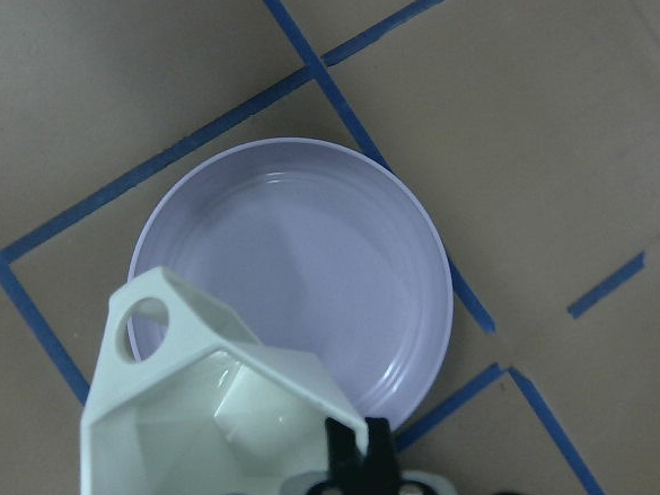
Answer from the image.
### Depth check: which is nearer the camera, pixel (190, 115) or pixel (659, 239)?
Pixel (190, 115).

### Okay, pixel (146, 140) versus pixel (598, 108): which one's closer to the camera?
Pixel (146, 140).

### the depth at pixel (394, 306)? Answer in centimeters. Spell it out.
Thirty-seven centimetres.

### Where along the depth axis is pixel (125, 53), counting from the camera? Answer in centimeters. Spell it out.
Thirty-four centimetres.

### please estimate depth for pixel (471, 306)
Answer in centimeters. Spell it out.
Forty centimetres.

